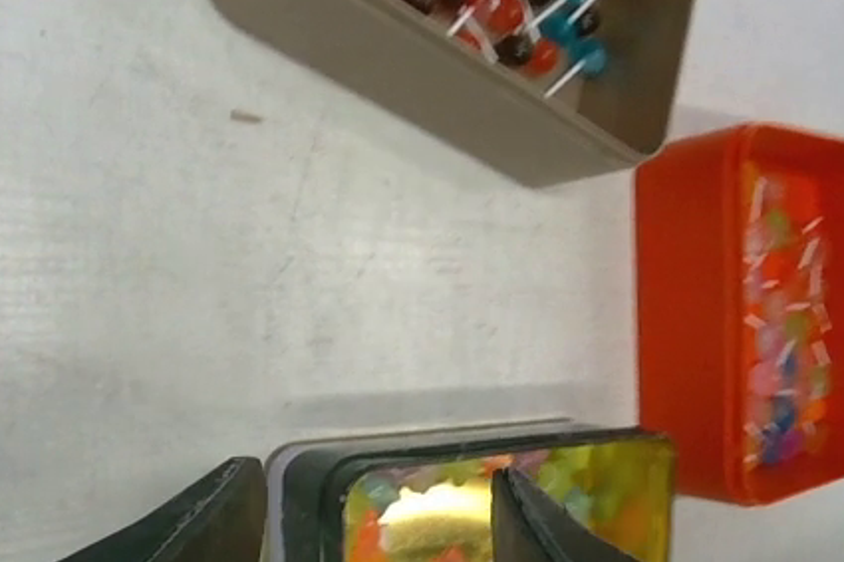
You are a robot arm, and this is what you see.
Should the TCP slide left or right to align with the orange tray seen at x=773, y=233?
(A) right (B) left
=> (A)
